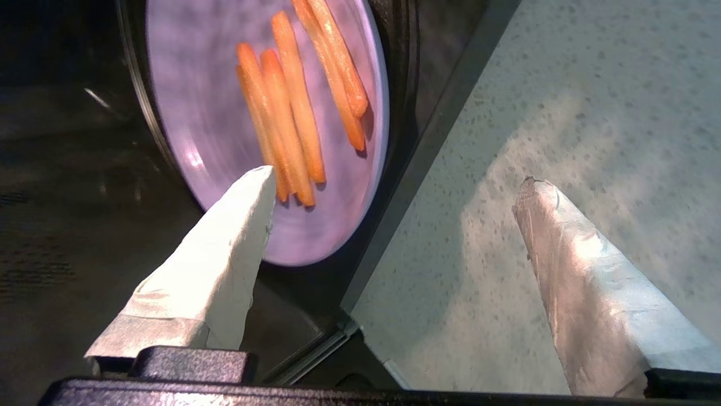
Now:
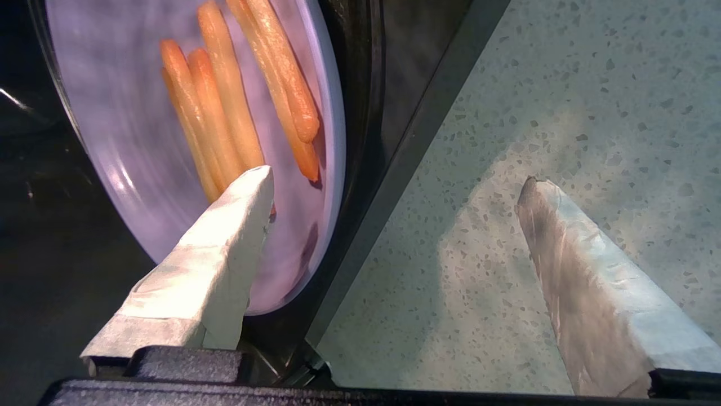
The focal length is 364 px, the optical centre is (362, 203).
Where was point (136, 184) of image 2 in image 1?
[205, 163]
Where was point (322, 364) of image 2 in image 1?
[355, 330]
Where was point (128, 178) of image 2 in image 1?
[199, 157]
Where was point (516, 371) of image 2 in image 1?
[529, 326]
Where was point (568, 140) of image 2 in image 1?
[569, 118]
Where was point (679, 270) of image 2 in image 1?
[664, 225]
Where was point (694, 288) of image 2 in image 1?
[676, 240]
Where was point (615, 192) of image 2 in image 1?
[609, 160]
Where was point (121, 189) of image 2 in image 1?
[194, 166]
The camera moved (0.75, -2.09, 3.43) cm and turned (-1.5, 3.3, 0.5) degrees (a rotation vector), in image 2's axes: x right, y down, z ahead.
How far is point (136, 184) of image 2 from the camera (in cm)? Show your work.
Match in image 1: (205, 163)
Lens distortion: small
Without the rotation = (205, 163) rotated by (1.5, -3.3, -0.5) degrees = (179, 154)
Shift in x = 179 - 136 = 43 px
Pixels from centre = 179 - 362 = -183 px
Depth = (focal length · move right - pixels from centre · move ahead) / shift = (364 · 0.75 - (-183) · 3.43) / 43 = (273 - (-627.69)) / 43 = 900.69 / 43 = 20.9 cm
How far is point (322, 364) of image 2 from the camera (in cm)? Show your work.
Match in image 1: (355, 330)
Lens distortion: small
Without the rotation = (355, 330) rotated by (1.5, -3.3, -0.5) degrees = (335, 320)
Shift in y = 320 - 364 = -44 px
Pixels from centre = 320 - 203 = 117 px
Depth = (focal length · move down - pixels from centre · move ahead) / shift = (364 · (-2.09) - 117 · 3.43) / (-44) = (-760.76 - 401.31) / (-44) = -1162.07 / (-44) = 26.4 cm
